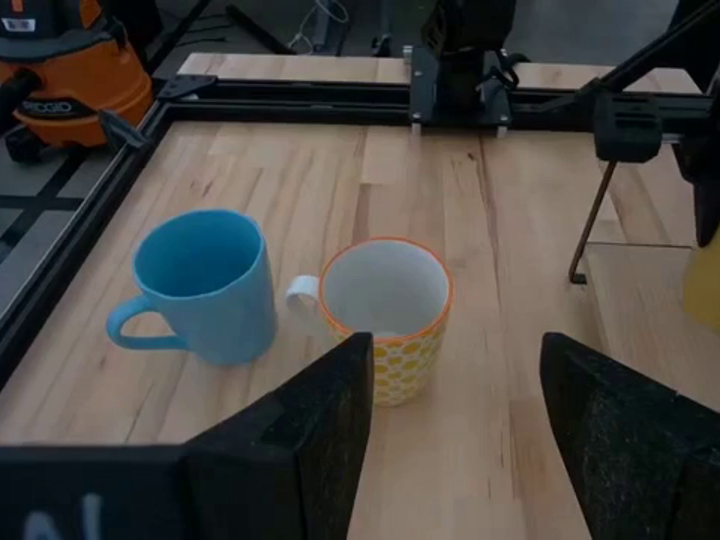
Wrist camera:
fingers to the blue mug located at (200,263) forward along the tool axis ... 259 mm
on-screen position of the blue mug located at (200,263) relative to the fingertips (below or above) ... above
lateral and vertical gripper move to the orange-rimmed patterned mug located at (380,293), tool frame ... left: 40 mm, then down: 71 mm
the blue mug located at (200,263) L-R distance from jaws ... left: 183 mm
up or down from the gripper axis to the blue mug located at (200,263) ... down
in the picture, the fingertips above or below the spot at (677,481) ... above
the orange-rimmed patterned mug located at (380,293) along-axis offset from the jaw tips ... 216 mm
